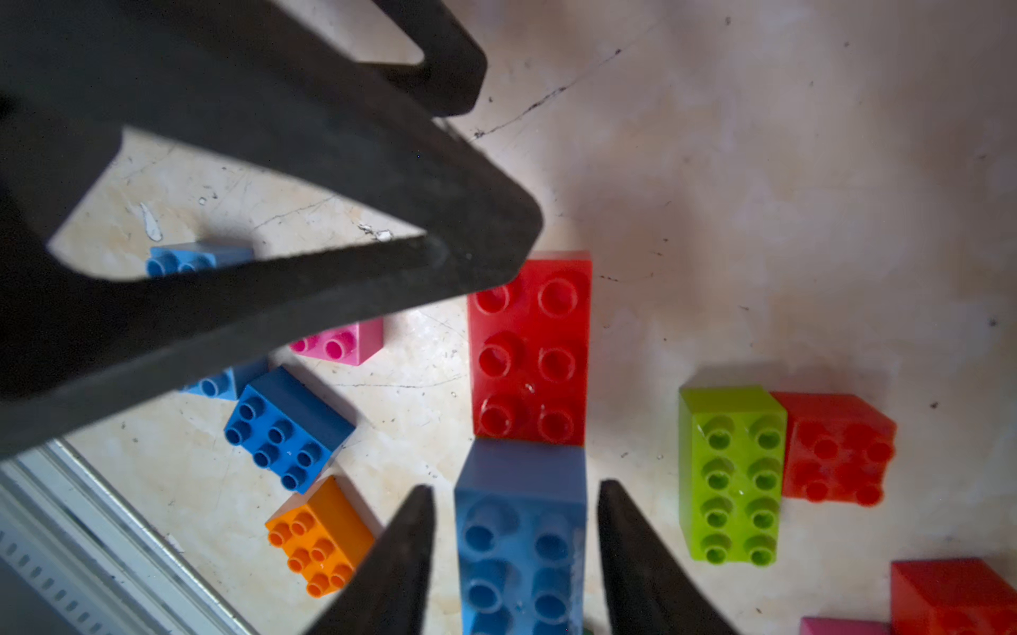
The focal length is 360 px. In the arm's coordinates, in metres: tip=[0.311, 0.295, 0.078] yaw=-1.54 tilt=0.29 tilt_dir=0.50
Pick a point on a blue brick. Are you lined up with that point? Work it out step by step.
Blue brick: pixel (520, 488)
Where the gripper would land: (513, 516)
Offset right in the picture ≈ 0.003 m
Offset up in the picture ≈ 0.015 m
Picture right, in the arm's axes = (cos(yaw), sin(yaw)) = (cos(-1.54), sin(-1.54)) = (0.031, -1.000)
Picture up, in the arm's axes = (-sin(yaw), cos(yaw)) = (1.000, 0.031)
Move = offset right × picture right + offset up × picture up = 0.003 × (0.031, -1.000) + 0.015 × (1.000, 0.031) = (0.015, -0.003) m
Target = tip + move = (0.311, 0.295) + (0.015, -0.003) = (0.326, 0.292) m
Distance to move = √(0.015² + (-0.003)²) = 0.015 m
Lined up (within 0.02 m)? 0.015 < 0.02, so yes
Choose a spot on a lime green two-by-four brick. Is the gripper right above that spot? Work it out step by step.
Lime green two-by-four brick: pixel (732, 422)
Where the gripper would land: (513, 516)
Offset right in the picture ≈ 0.075 m
Offset up in the picture ≈ 0.007 m
Picture right, in the arm's axes = (cos(yaw), sin(yaw)) = (cos(-1.54), sin(-1.54)) = (0.031, -1.000)
Picture up, in the arm's axes = (-sin(yaw), cos(yaw)) = (1.000, 0.031)
Move = offset right × picture right + offset up × picture up = 0.075 × (0.031, -1.000) + 0.007 × (1.000, 0.031) = (0.009, -0.075) m
Target = tip + move = (0.311, 0.295) + (0.009, -0.075) = (0.320, 0.220) m
Distance to move = √(0.009² + (-0.075)²) = 0.076 m
Lined up (within 0.02 m)? 0.076 ≥ 0.02, so no
